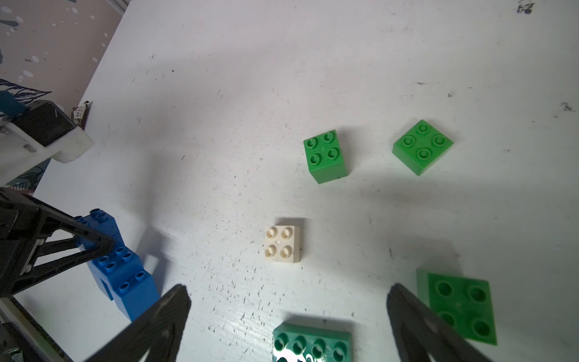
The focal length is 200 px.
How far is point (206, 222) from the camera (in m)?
0.260
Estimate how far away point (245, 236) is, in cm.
23.4
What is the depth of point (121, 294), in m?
0.213
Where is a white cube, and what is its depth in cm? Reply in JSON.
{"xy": [281, 243], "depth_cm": 19.5}
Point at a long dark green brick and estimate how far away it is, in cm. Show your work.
Position in the image: (312, 342)
Endpoints: (272, 342), (352, 342)
Apparent size = 352 - 272 = 80 px
True size: about 6.5 cm
Distance = focal length * true size / apparent size = 200 * 6.5 / 80 = 16.2 cm
